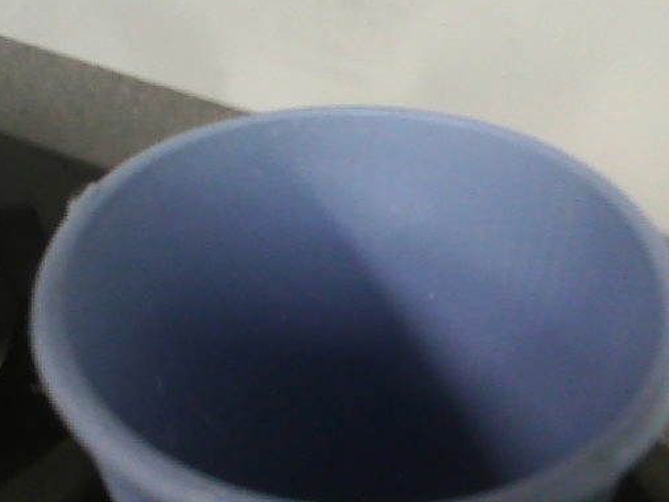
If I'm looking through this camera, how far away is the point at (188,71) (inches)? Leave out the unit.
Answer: 17.2
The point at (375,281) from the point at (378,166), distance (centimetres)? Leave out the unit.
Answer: 2.2
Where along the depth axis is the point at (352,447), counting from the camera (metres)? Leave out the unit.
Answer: 0.138
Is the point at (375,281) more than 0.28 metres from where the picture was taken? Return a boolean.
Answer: False
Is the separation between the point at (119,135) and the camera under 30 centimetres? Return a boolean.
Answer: False
